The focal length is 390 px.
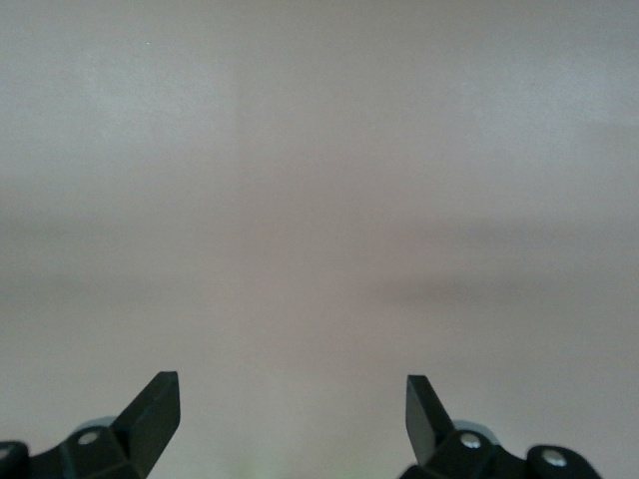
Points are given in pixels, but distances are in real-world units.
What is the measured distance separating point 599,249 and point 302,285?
434 millimetres

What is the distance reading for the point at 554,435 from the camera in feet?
2.07

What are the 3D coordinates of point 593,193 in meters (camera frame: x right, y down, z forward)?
(0.378, -0.067, 0.533)

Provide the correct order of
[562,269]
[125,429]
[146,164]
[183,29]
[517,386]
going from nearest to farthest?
[125,429], [183,29], [146,164], [562,269], [517,386]

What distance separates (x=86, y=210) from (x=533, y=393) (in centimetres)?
73.3

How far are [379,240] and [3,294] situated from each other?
22.19 inches

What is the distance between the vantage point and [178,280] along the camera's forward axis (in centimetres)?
56.6

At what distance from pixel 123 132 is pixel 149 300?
24.3 cm

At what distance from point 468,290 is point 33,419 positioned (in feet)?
2.38

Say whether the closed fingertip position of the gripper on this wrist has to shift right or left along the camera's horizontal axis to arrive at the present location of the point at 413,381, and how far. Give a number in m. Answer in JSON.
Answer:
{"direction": "right", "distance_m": 0.044}

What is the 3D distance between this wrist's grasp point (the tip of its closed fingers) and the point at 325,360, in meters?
0.45

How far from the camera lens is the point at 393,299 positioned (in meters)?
0.57

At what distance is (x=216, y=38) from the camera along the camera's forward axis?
1.592ft

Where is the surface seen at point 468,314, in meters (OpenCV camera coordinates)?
(0.220, 0.111, 0.578)

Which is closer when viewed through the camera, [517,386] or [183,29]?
[183,29]

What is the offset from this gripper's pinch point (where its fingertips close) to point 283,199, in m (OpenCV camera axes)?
(-0.043, -0.118, 0.372)

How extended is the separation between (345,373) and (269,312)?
156 millimetres

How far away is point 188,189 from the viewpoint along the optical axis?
1.748ft

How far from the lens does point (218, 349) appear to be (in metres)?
0.59

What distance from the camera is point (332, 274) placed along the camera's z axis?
1.849ft

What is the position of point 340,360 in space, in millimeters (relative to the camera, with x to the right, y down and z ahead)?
(29, 185, 598)

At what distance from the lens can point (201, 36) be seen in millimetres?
485

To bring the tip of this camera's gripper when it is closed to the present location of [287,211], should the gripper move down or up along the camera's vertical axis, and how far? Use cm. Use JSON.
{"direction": "up", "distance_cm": 10.2}

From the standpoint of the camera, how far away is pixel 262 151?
520mm

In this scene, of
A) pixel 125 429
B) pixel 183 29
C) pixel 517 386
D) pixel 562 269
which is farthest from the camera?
pixel 517 386

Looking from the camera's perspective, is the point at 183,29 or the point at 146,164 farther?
the point at 146,164
